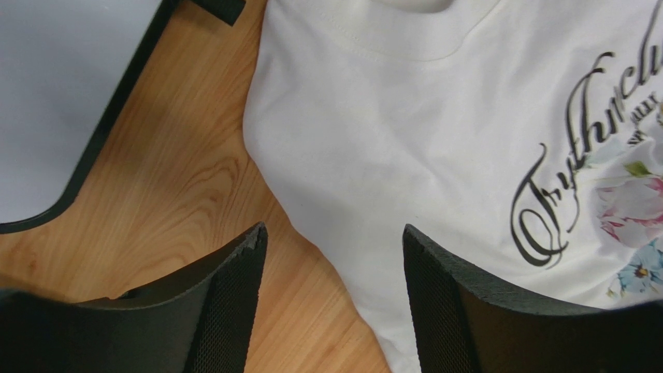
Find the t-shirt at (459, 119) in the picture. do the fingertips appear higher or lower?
lower
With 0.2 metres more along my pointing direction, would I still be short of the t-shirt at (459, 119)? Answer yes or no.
no
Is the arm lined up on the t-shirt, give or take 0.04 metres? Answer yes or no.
no
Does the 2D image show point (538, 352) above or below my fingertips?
below
